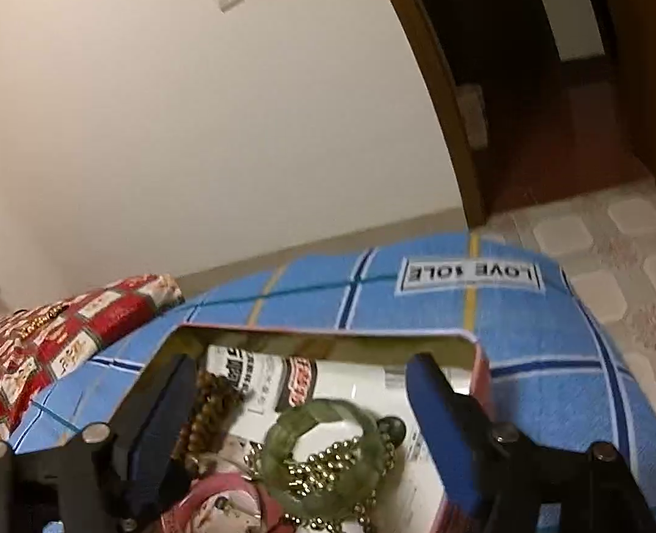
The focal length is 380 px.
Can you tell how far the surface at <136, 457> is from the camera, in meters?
Close to 0.065 m.

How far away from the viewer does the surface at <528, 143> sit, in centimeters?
161.7 cm from the camera.

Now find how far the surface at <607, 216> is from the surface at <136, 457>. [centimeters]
About 139.2 cm.

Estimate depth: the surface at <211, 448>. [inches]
Its depth is about 8.0 in.

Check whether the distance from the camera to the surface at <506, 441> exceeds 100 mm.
No

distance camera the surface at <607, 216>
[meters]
1.009 m, roughly.

